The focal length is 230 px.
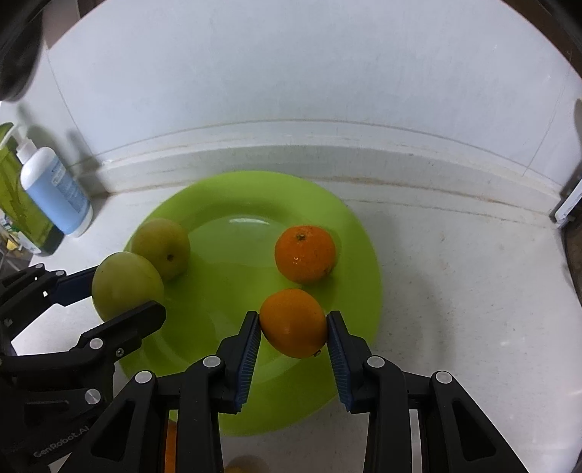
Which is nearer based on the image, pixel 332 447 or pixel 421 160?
pixel 332 447

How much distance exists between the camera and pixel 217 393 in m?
0.064

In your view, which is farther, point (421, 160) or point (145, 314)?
point (421, 160)

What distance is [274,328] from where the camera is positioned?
0.105 metres

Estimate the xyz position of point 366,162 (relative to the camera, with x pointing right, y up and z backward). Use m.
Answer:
(0.075, 0.076, -0.220)

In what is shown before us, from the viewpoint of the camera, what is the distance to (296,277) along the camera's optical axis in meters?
0.153

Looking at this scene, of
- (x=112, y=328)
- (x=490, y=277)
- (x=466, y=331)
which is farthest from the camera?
(x=490, y=277)

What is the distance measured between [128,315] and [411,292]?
19.5 centimetres

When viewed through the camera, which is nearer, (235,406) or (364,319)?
(235,406)

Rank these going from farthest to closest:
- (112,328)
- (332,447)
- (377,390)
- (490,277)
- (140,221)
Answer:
(140,221), (490,277), (332,447), (112,328), (377,390)

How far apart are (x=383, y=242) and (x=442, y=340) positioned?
0.325 ft

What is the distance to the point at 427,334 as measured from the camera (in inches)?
5.78

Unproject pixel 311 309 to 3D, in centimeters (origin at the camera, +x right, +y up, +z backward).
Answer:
(1.0, -3.5, -10.8)

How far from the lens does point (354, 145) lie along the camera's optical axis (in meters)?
0.208

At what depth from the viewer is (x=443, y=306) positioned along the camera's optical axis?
0.158m

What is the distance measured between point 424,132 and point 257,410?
0.275 metres

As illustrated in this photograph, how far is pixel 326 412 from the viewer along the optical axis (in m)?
0.122

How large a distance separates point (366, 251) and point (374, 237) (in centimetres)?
3.8

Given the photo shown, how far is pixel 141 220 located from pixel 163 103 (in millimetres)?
131

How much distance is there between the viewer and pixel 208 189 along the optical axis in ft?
0.715

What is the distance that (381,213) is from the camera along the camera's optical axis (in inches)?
8.46

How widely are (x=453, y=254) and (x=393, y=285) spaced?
0.079 m

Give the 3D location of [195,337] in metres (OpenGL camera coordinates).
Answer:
(-0.070, -0.072, -0.150)
